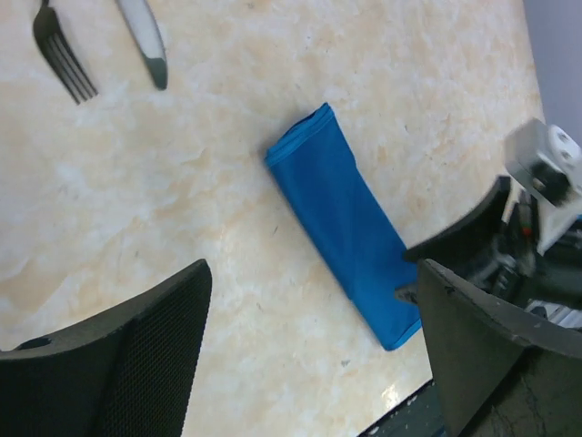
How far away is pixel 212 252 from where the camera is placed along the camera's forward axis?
33.3 centimetres

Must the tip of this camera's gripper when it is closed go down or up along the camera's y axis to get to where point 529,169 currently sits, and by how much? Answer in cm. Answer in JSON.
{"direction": "up", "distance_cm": 4.9}

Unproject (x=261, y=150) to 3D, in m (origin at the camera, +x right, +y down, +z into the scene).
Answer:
(-0.027, -0.062, 0.364)

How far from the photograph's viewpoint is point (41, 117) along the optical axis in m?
0.276

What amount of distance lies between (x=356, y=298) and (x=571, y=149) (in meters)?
0.233

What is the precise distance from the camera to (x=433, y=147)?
49.7 cm

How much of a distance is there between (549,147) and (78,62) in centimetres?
32.2

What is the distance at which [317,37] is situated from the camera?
1.338ft

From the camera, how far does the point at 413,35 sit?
49.1cm

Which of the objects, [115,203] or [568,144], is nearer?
[568,144]

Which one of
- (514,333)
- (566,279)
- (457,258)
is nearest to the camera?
(514,333)

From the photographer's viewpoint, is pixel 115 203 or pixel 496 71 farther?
pixel 496 71

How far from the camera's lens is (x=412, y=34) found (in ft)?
1.612

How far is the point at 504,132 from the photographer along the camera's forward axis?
59.4 cm

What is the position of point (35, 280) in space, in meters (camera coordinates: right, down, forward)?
(-0.169, 0.041, 0.267)

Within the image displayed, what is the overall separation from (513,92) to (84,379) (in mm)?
718

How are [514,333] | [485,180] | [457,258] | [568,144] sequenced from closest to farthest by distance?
[514,333] < [568,144] < [457,258] < [485,180]

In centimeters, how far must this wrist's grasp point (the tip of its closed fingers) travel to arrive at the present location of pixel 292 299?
22.9

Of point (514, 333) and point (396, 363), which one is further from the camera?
point (396, 363)

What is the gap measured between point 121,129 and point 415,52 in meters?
0.371

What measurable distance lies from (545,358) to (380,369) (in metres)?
0.392

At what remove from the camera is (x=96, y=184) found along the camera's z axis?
0.954 ft

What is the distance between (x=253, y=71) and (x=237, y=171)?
9.6 centimetres

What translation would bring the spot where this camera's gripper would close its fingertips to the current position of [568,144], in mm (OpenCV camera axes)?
(166, -66, 86)

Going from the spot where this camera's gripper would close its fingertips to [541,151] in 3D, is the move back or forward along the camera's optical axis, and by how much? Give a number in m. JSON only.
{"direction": "forward", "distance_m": 0.075}

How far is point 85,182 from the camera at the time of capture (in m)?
0.287

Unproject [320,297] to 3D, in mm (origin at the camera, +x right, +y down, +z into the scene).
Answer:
(30, 78, 388)
